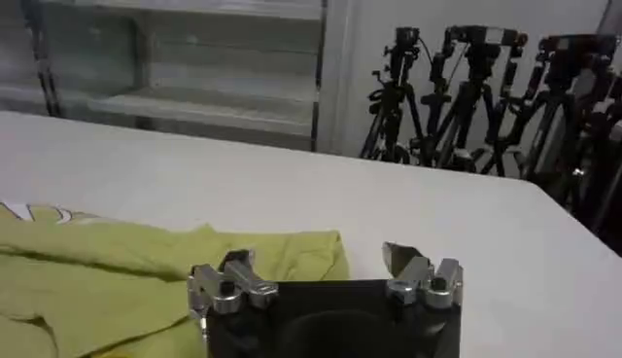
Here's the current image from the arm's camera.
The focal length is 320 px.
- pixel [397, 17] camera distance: 141 centimetres
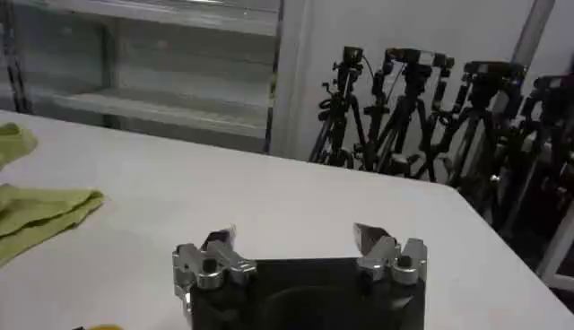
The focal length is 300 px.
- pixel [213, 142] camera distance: 152 centimetres
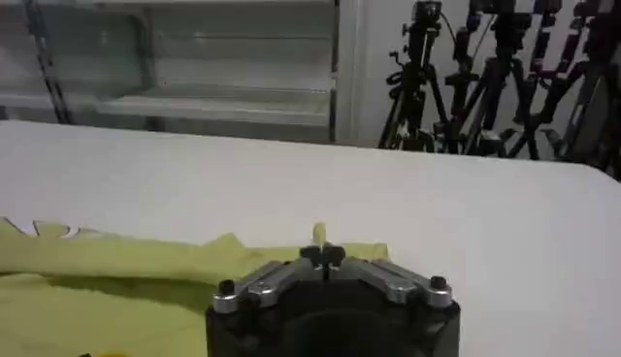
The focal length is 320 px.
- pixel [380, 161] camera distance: 53 centimetres
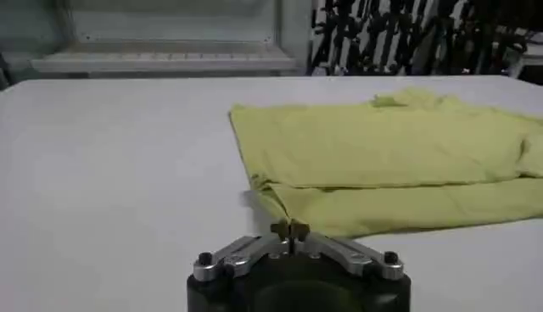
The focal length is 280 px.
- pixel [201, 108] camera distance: 47 centimetres
